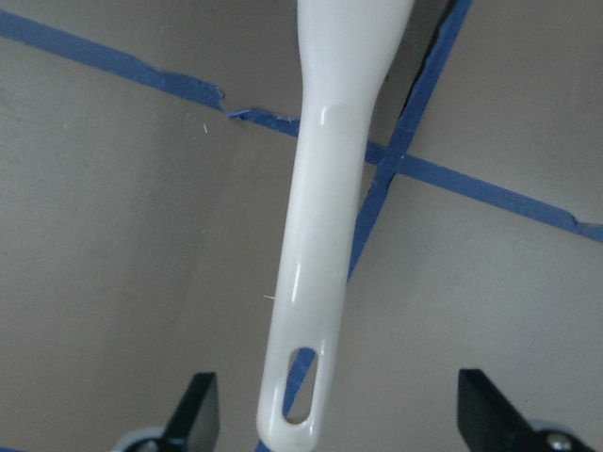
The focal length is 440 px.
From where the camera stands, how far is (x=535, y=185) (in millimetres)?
221

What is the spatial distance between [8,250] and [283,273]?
0.149 metres

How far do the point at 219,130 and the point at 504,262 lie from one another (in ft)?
0.540

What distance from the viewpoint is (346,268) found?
155 mm

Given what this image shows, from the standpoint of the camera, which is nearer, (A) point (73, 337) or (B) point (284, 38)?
(B) point (284, 38)

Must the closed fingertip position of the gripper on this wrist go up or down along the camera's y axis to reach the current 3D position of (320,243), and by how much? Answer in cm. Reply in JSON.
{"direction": "up", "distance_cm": 5.3}

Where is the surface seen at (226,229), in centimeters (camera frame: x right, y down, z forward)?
(-4.0, 0.3, 21.5)

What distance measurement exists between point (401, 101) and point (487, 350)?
158 millimetres

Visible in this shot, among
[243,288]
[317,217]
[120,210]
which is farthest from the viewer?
[243,288]

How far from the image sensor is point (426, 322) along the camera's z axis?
0.811 ft

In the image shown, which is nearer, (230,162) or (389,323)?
(230,162)

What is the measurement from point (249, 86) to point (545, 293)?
197 millimetres

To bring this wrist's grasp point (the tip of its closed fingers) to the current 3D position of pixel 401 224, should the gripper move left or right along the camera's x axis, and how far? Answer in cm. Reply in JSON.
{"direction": "right", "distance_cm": 3.7}

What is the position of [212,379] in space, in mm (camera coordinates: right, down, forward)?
(-52, 85, 237)

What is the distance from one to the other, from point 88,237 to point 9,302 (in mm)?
57

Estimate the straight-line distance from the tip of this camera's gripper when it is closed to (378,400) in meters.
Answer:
0.122

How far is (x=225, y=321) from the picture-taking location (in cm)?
23.6

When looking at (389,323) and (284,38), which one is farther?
(389,323)

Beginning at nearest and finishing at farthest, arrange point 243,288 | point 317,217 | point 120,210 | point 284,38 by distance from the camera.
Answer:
point 317,217
point 284,38
point 120,210
point 243,288

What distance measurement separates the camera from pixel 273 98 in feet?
0.634

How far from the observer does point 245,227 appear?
21.6cm

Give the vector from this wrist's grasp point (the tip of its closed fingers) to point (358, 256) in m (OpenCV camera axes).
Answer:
(0.016, -0.043, 0.068)

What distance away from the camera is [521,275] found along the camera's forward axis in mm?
240

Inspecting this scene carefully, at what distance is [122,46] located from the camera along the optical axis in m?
0.180

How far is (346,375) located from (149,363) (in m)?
0.112

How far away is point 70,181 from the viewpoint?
200mm

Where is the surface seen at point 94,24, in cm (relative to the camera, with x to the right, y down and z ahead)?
(-8.6, -8.1, 17.6)
